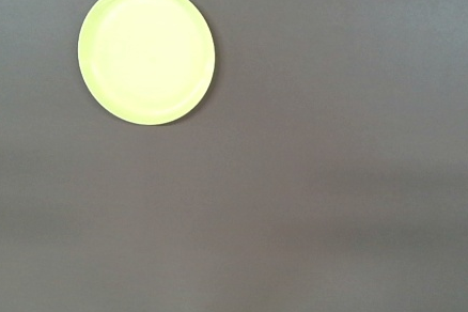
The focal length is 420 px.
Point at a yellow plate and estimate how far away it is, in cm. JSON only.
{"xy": [147, 55], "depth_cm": 57.3}
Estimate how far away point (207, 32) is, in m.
0.554
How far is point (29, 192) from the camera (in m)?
0.631
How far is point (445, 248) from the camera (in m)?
0.646
